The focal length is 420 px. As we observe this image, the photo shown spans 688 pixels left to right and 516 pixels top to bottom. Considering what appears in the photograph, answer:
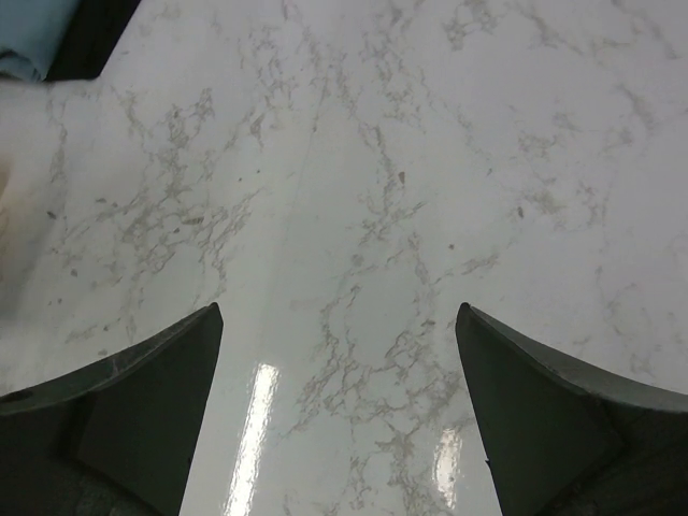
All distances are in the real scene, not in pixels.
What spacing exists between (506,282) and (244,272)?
10.51 inches

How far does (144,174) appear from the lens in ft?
1.656

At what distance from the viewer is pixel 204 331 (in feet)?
0.435

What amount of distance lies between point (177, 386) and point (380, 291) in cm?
32.1

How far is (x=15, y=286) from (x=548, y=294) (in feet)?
1.897

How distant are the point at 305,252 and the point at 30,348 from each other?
317mm

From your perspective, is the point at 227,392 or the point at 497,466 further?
the point at 227,392

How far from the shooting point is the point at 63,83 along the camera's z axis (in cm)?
57.1

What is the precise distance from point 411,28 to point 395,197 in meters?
0.237

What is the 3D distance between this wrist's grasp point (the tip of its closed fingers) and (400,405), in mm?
268

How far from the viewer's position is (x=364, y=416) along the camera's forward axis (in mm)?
385

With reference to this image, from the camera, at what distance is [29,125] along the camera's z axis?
0.555 m

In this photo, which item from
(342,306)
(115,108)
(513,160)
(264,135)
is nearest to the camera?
(342,306)

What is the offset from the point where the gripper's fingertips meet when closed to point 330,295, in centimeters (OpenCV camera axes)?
(-1.0, 1.6, 27.8)

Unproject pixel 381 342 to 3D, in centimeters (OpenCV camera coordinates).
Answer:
(3.8, 8.0, 40.5)

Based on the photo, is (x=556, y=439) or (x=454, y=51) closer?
(x=556, y=439)

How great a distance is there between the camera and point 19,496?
0.199 ft

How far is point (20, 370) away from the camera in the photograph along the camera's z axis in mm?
444

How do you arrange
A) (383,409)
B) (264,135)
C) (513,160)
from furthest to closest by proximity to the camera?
(264,135), (513,160), (383,409)

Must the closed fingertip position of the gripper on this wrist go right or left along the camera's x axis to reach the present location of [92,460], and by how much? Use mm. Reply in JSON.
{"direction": "left", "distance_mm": 42}

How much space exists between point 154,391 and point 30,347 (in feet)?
1.524

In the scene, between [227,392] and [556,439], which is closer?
[556,439]

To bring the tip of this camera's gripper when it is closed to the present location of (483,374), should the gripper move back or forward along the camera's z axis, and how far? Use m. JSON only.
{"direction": "back", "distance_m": 0.028}

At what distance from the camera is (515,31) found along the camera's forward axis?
50.3cm

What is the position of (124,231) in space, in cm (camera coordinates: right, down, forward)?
(-25.2, -3.2, 48.3)

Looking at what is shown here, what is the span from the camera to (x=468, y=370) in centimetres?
13.6

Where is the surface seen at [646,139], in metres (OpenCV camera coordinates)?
(0.321, -0.126, 0.437)
